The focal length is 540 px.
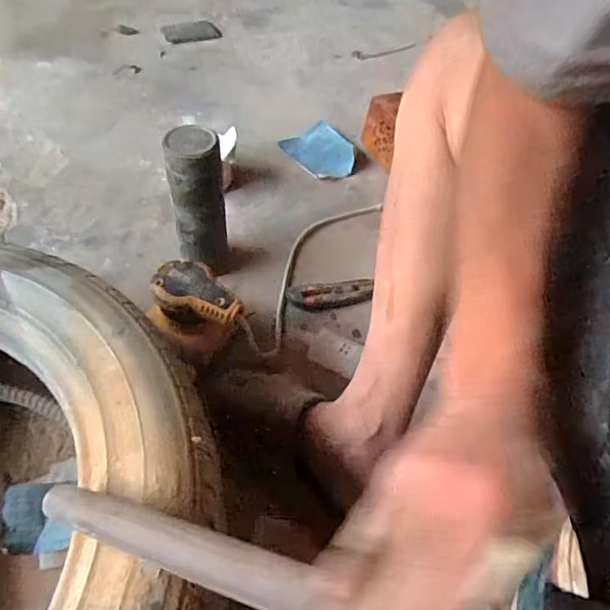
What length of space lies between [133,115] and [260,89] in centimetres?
26.8

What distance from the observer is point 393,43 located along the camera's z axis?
1.312 metres

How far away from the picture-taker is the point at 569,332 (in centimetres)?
38.5

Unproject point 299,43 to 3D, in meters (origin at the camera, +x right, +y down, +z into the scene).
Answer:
(-0.013, -0.599, 1.247)

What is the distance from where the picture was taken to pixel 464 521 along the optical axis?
0.899ft

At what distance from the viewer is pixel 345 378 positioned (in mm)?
678

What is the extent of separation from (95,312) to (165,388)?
10.2 cm

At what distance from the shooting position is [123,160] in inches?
36.32

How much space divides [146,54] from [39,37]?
0.249 meters

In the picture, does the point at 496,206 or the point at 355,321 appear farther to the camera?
the point at 355,321

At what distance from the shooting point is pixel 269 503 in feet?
1.870

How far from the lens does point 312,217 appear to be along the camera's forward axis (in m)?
0.884

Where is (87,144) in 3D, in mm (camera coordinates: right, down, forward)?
(-371, -273, 926)

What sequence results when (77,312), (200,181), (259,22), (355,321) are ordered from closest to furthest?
(77,312) → (200,181) → (355,321) → (259,22)

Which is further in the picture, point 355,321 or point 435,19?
point 435,19

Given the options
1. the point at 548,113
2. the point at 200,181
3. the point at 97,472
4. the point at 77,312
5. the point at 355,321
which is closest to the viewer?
the point at 548,113

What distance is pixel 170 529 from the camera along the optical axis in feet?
1.069

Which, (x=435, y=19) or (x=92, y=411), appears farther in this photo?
(x=435, y=19)

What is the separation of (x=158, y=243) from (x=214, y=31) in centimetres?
68.8

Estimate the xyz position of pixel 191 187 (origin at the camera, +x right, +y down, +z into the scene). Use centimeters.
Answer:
(-13.8, -14.2, 65.6)

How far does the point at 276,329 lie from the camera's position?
725 mm

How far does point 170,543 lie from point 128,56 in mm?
1112

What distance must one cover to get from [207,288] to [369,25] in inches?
38.22
